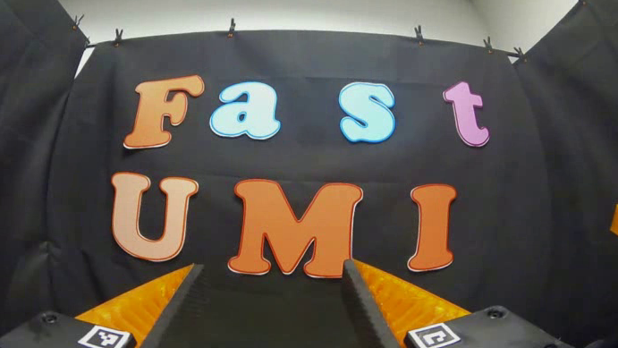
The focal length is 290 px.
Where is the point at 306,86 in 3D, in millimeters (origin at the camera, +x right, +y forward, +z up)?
(-4, 864, 312)

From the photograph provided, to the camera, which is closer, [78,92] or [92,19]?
[78,92]

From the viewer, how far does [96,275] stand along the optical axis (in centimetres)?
70.4

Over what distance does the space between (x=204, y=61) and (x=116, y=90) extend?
369 mm

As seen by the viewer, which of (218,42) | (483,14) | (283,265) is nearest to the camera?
(283,265)

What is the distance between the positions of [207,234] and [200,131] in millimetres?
353

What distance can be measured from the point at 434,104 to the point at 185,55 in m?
0.912

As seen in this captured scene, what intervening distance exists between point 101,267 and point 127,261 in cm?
12.0

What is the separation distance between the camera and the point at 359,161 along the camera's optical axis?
2.657ft

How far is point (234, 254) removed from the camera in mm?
748

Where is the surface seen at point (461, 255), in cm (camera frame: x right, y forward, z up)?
(46.3, 74.5, -29.0)

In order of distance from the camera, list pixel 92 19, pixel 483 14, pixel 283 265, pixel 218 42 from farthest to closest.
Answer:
1. pixel 483 14
2. pixel 92 19
3. pixel 218 42
4. pixel 283 265

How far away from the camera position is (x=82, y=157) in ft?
2.459

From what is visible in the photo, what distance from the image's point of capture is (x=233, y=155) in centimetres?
80.2

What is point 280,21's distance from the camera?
1.901 meters

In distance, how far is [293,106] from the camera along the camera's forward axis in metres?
0.844

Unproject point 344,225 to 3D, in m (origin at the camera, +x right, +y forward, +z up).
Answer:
(0.099, 0.765, -0.161)

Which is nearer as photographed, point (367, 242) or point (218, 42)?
point (367, 242)

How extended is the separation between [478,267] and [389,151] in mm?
517

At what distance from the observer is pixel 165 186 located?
0.759 m

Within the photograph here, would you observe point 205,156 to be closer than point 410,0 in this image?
Yes

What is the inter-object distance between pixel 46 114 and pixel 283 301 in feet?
3.544

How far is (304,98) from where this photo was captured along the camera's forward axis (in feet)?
2.796
